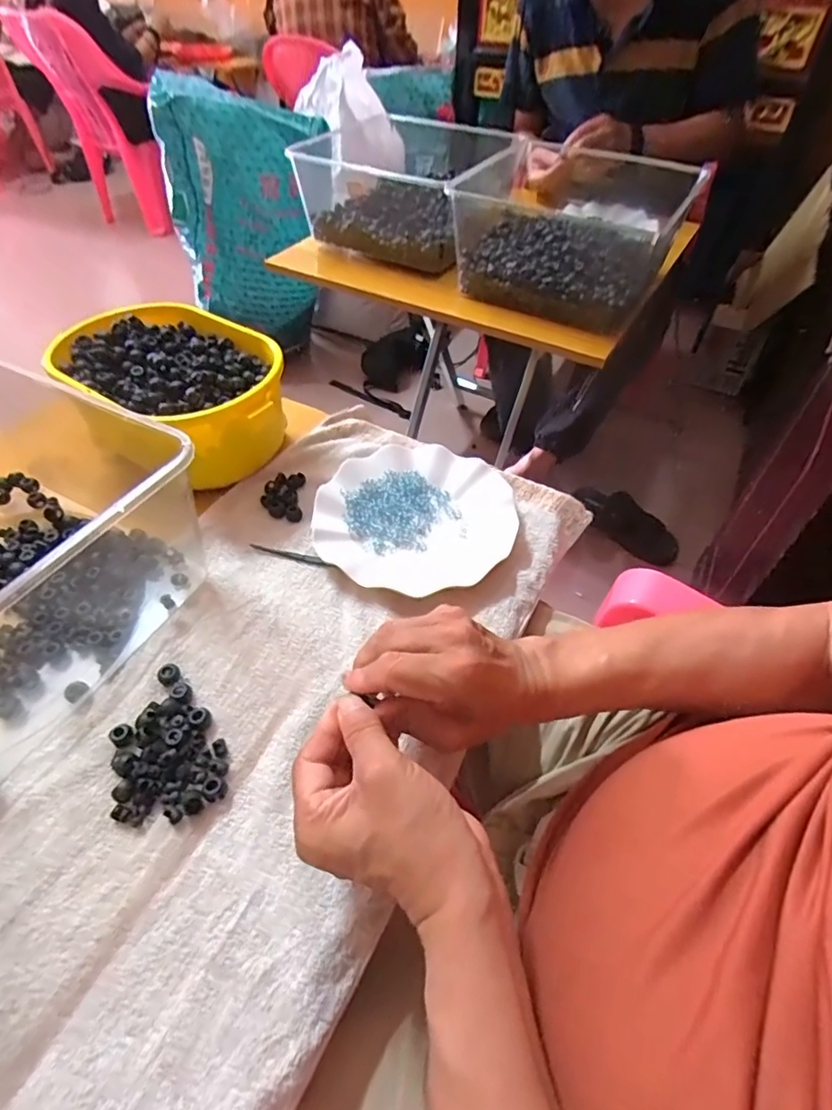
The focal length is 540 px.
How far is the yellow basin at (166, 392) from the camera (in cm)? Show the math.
Edges: (90, 317), (270, 460)
Real size ≈ 23.5 cm
Apparent size = √((270 - 90)² + (460 - 317)²) = 230 px
Distance = focal length × real size / apparent size = 540 × 23.5 / 230 = 55.2 cm
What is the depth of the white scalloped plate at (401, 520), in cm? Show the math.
Edges: (310, 520), (519, 520)
Real size ≈ 19.5 cm
Apparent size = 519 - 310 = 209 px
Distance = focal length × real size / apparent size = 540 × 19.5 / 209 = 50.4 cm
